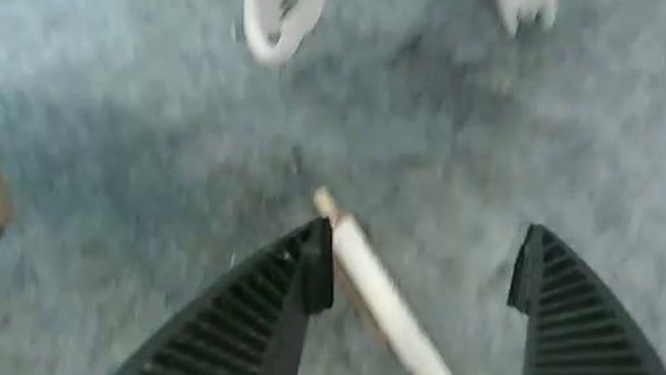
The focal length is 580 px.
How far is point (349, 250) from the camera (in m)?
0.201
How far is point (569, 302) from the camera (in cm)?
10.3
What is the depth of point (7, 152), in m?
0.197
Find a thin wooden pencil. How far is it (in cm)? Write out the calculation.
Position in the image: (390, 315)
Edge pixels: (378, 334), (411, 313)
Span in pixels = sqrt((411 - 378)^2 + (334 - 313)^2) = 39 px
Actual span ≈ 1.3 cm
Depth = focal length * actual span / span in pixels = 580 * 1.3 / 39 = 19.3 cm
